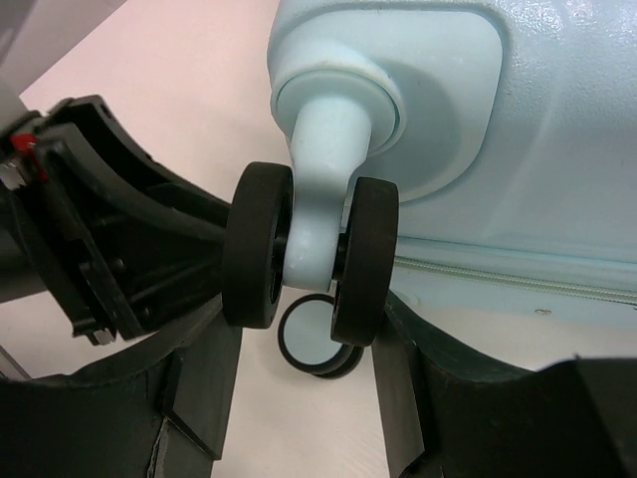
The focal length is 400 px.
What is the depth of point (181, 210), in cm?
20.6
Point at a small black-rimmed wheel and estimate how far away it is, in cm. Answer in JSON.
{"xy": [260, 218], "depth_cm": 11.4}
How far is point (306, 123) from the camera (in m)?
0.124
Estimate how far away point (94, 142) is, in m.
0.186
